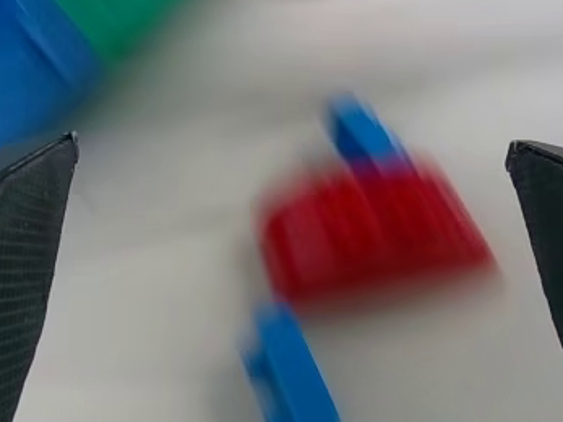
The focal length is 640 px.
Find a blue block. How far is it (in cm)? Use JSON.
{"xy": [299, 408], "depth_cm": 14.4}
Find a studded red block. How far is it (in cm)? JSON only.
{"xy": [349, 231], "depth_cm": 18.0}
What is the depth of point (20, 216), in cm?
7.8
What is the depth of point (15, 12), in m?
0.20
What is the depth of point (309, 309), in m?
0.17
